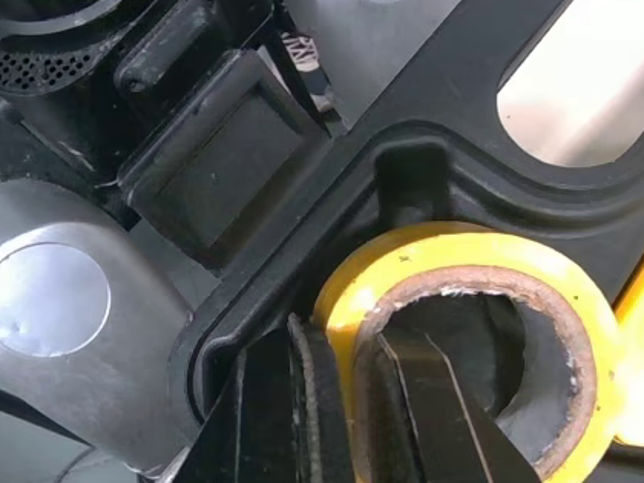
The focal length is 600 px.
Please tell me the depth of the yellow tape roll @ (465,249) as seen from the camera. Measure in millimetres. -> 89 mm
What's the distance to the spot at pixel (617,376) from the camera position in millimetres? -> 94 mm
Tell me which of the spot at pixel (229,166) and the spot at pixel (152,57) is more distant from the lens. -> The spot at pixel (152,57)
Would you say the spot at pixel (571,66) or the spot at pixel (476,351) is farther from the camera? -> The spot at pixel (571,66)
